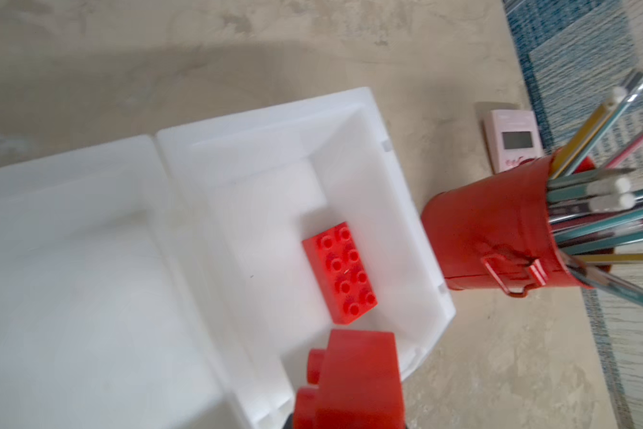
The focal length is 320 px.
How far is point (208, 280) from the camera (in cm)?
13.5
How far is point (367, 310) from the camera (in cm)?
24.0
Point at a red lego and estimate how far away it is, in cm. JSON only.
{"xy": [330, 248], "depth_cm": 22.6}
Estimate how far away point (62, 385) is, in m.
0.165
